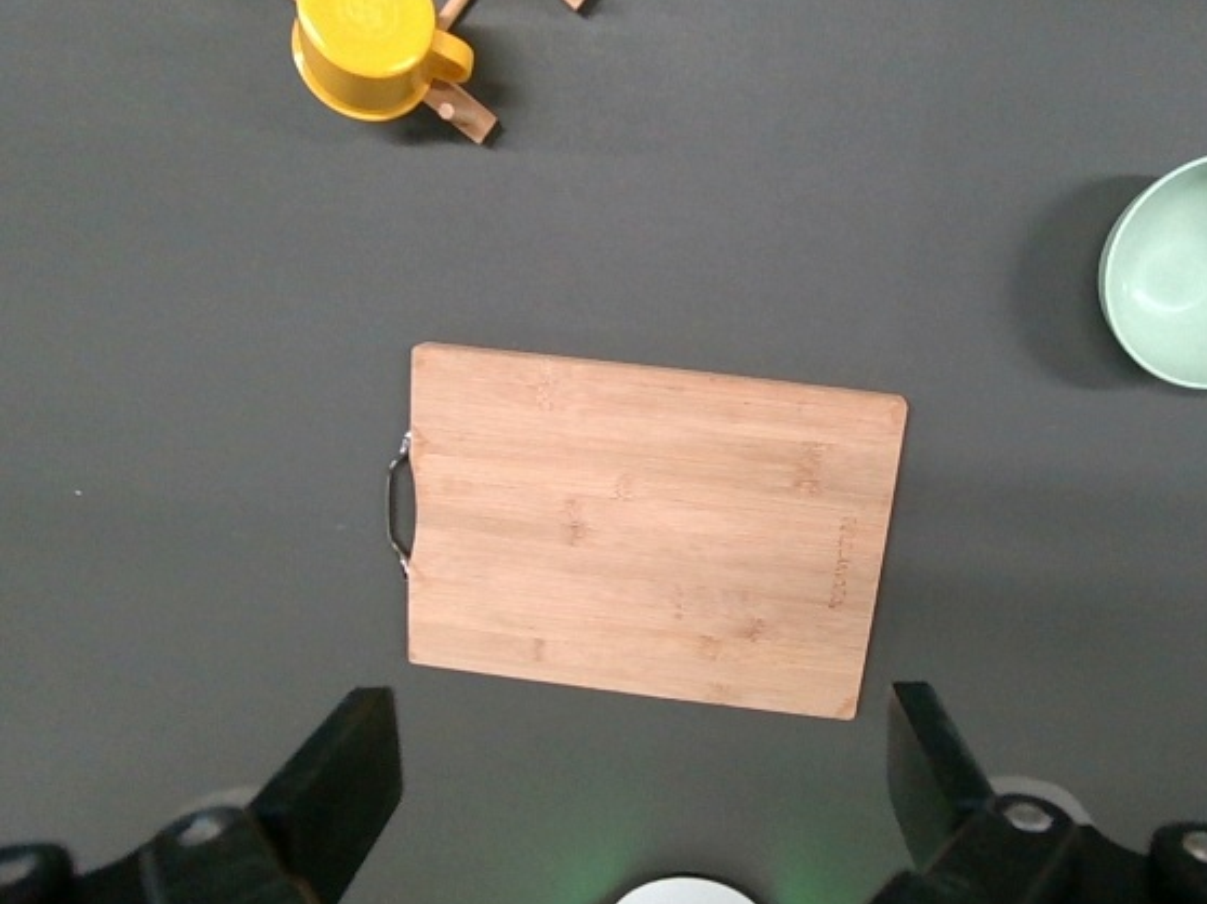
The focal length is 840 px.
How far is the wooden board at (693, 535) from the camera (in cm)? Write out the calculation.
Actual span ≈ 32.6 cm
Edges: (415, 503), (882, 558)
Apparent span = sqrt((882 - 415)^2 + (558 - 503)^2) = 470 px
Distance = focal length * actual span / apparent span = 840 * 32.6 / 470 = 58.3 cm
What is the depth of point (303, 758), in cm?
12.4
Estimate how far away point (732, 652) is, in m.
0.597
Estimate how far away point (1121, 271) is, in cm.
52.0
